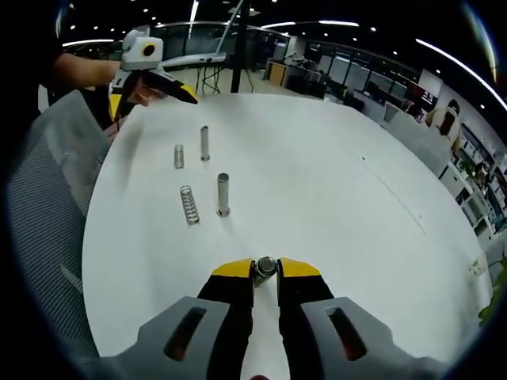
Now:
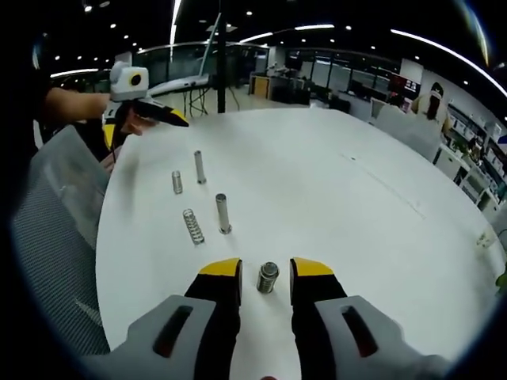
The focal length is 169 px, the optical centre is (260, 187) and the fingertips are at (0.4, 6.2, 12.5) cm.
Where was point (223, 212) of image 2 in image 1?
[223, 193]
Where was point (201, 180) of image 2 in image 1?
[205, 156]
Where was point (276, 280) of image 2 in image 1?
[271, 277]
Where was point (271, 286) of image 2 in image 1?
[264, 282]
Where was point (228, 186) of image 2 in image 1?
[231, 165]
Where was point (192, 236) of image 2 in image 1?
[187, 215]
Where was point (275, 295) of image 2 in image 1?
[267, 291]
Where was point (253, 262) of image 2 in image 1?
[248, 251]
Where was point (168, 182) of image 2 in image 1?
[169, 155]
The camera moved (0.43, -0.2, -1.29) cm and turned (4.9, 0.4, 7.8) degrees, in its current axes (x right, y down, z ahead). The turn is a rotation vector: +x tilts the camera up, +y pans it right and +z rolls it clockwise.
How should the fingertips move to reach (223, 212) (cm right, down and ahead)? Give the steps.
Same point in image 1: (223, 193)
Lens distortion: small
Corrected for the turn = (223, 193) rotated by (-4.9, -0.4, -7.8) degrees = (224, 213)
Parallax in x = 224 − 223 = 1 px, too small to triangulate
Depth ≈ 18.5 cm
Right of the camera ≈ -4.2 cm
Down from the camera ≈ 2.8 cm
Offset = (right, down, depth) − fingertips = (-4.2, 2.8, 18.5) − (0.4, 6.2, 12.5) = (-4.6, -3.4, 6.0) cm
If I closed now, would that point be between the fingertips? no
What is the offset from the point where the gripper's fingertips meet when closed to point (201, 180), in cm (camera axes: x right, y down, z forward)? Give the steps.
Same point in image 1: (205, 156)
Lens distortion: small
Corrected for the turn = (205, 156) rotated by (-4.9, -0.4, -7.8) degrees = (202, 178)
Parallax in y = 178 − 180 = -2 px, too small to triangulate
Depth ≈ 27.8 cm
Right of the camera ≈ -10.1 cm
Down from the camera ≈ -1.3 cm
Offset = (right, down, depth) − fingertips = (-10.1, -1.3, 27.8) − (0.4, 6.2, 12.5) = (-10.5, -7.5, 15.3) cm
If I closed now, would that point be between the fingertips? no
